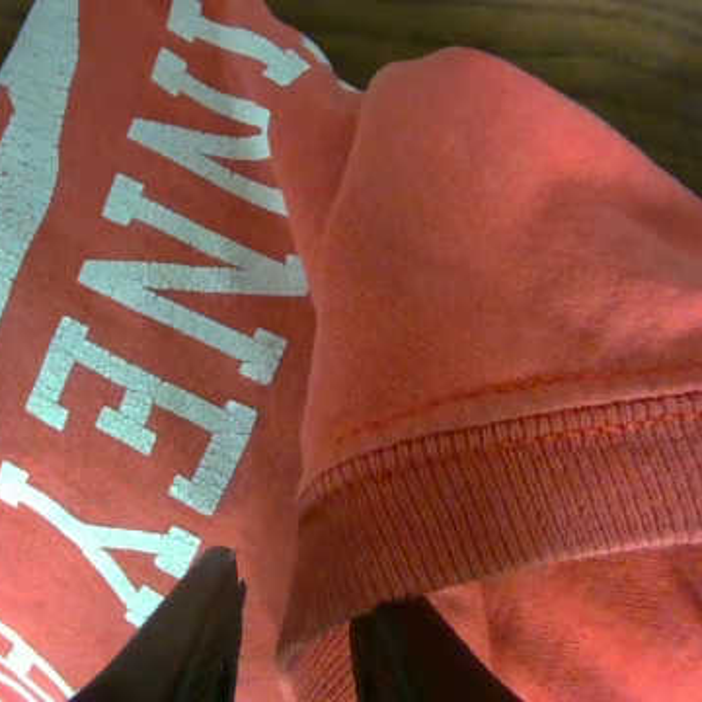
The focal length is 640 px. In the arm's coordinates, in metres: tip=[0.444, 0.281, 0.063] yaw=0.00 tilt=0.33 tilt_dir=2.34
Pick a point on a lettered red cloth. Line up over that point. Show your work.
Lettered red cloth: at (351, 332)
Going straight down, the gripper lands at: (307, 546)
Error right in the picture ~ 0.007 m
Error up in the picture ~ 0.038 m
Picture right, in the arm's axes = (cos(yaw), sin(yaw)) = (cos(0.00), sin(0.00)) = (1.000, 0.000)
Picture up, in the arm's axes = (-sin(yaw), cos(yaw)) = (0.000, 1.000)
Move = error right * picture right + error up * picture up = 0.007 * (1.000, 0.000) + 0.038 * (0.000, 1.000) = (0.007, 0.038) m
Target = tip + move = (0.444, 0.281) + (0.007, 0.038) = (0.451, 0.319) m
Length of the move = sqrt(0.007**2 + 0.038**2) = 0.039 m
Lined up to begin with (within 0.02 m)? 0.039 >= 0.02, so no
